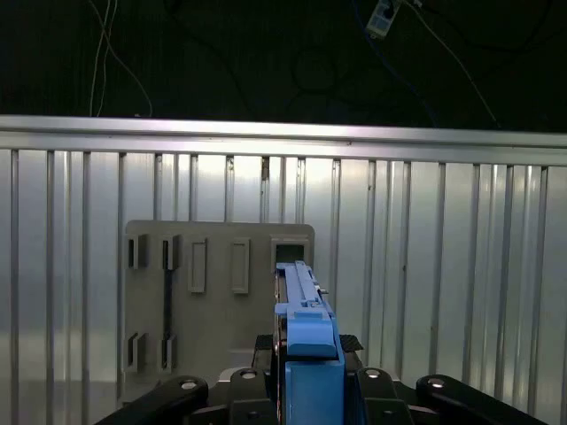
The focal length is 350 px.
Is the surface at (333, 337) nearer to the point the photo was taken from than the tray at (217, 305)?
yes

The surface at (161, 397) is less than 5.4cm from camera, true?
no

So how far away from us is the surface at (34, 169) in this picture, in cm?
38.8cm

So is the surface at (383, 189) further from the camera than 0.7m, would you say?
no

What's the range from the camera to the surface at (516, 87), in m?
1.213m

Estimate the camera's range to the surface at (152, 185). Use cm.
39.2cm

